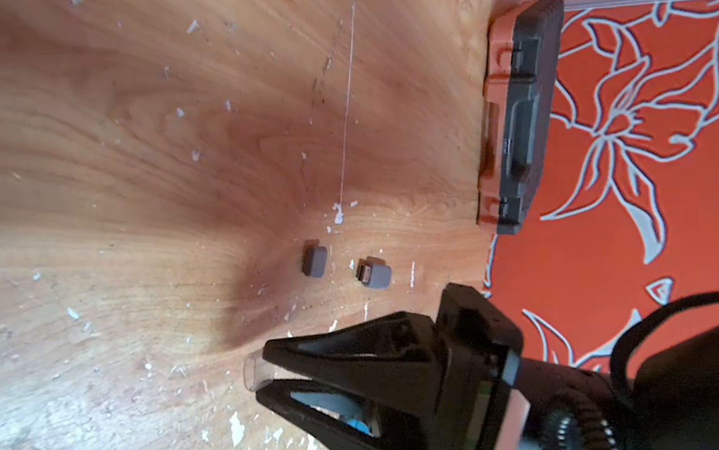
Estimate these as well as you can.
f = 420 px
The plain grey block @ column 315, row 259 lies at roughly 25.1 centimeters from the camera.
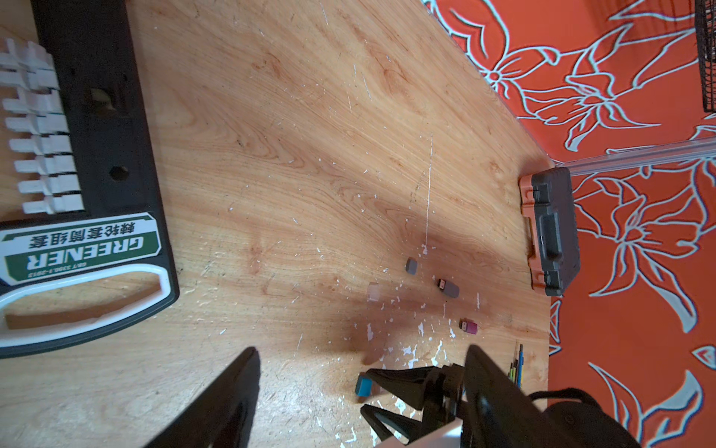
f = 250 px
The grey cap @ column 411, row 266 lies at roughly 34.6 centimeters from the camera.
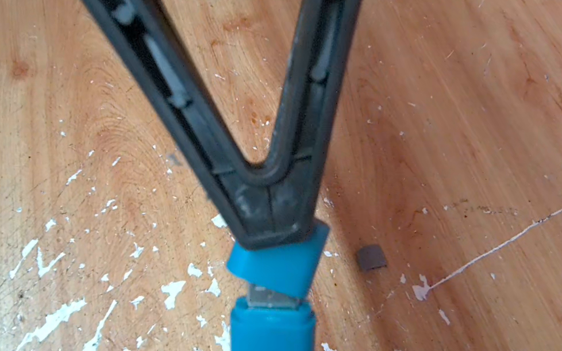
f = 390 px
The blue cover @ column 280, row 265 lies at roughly 8.8 centimeters from the camera.
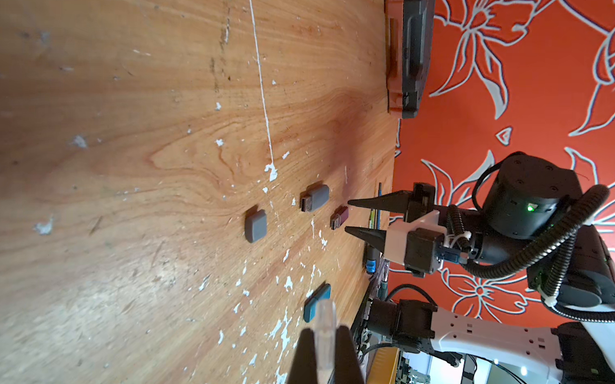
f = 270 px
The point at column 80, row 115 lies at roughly 9.7 centimeters from the camera.
